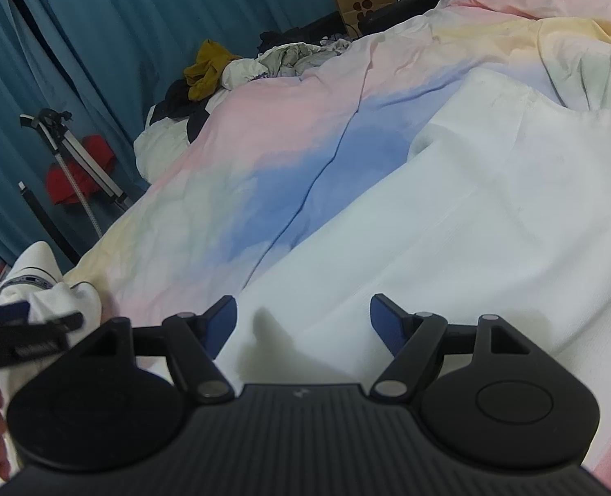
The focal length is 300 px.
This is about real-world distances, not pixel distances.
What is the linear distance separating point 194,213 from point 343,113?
9.49 inches

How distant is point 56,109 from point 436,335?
1.74m

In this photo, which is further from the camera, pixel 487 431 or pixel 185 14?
pixel 185 14

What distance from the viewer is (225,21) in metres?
1.17

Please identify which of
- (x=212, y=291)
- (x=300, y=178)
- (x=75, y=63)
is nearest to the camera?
(x=212, y=291)

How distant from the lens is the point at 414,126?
31.0 cm

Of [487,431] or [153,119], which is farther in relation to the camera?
[153,119]

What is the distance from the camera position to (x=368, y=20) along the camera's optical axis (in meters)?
0.80

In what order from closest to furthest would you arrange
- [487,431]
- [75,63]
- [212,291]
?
[487,431] < [212,291] < [75,63]

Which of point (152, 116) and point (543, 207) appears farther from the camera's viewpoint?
point (152, 116)

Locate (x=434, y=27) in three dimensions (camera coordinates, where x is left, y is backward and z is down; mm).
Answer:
(-257, -445, -433)

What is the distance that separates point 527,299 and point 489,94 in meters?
0.21

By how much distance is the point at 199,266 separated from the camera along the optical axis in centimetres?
31.5

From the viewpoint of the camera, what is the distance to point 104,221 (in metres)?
1.32

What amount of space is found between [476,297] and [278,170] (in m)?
0.26

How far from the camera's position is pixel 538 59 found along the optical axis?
0.838 ft

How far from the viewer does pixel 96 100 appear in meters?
1.10

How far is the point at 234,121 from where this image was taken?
1.473ft

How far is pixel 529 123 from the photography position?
0.700 ft

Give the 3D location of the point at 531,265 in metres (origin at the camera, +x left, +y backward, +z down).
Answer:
(-0.142, -0.153, 0.013)

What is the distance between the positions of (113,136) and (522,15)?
166.5 cm

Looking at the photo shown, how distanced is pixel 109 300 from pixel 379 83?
0.51 metres

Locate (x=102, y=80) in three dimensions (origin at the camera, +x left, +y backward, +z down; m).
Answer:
(0.988, -1.061, -0.795)
